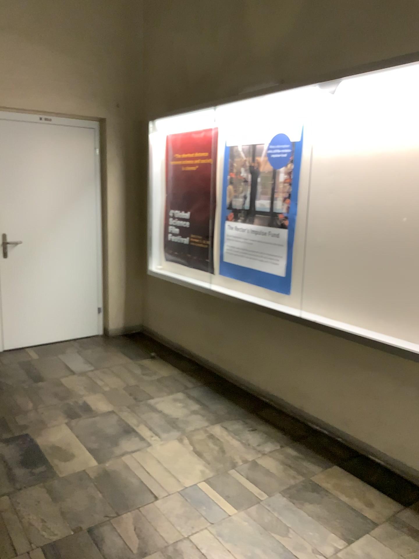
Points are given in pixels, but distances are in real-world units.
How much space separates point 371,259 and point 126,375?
227cm

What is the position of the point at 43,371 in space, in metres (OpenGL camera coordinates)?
(-1.40, -0.83, -3.98)

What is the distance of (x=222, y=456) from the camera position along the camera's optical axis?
109 inches

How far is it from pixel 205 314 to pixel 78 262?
5.04ft

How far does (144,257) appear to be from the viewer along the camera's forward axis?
4.93 meters

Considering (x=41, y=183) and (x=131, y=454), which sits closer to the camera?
(x=131, y=454)

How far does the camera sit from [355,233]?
2.70 metres

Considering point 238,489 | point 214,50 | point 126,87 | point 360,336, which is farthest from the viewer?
point 126,87

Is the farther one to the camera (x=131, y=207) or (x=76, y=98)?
(x=131, y=207)

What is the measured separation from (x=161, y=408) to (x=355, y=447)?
134 cm

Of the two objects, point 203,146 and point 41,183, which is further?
point 41,183

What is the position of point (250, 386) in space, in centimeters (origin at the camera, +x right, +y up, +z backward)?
(33, -87, -361)

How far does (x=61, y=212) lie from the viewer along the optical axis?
457 centimetres

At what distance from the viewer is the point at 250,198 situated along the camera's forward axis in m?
3.41

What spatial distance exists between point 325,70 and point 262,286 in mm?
1475

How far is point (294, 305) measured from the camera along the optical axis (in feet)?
10.3

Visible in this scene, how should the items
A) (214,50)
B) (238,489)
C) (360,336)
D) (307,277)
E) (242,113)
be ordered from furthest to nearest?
(214,50) > (242,113) > (307,277) > (360,336) > (238,489)

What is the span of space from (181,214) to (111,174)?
1.03 metres

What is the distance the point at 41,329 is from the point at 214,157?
95.9 inches

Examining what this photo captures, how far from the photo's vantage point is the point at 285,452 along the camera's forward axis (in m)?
2.83

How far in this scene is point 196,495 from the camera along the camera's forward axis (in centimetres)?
241

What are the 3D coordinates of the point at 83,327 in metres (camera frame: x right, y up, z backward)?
(-1.31, -0.57, -4.91)

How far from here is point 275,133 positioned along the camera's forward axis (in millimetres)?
3145
